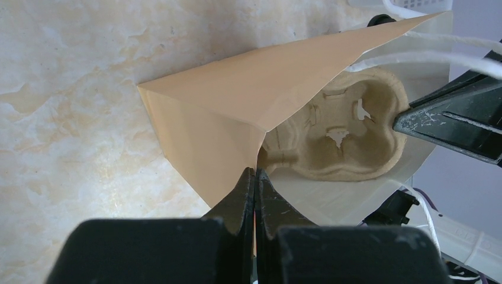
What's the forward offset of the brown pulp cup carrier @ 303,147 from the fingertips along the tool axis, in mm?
72 mm

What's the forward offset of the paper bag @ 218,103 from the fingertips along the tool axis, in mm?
45 mm

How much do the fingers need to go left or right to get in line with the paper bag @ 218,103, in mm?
left 24 mm

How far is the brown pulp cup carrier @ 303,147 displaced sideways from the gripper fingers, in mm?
right 46 mm

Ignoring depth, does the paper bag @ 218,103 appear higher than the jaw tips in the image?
yes

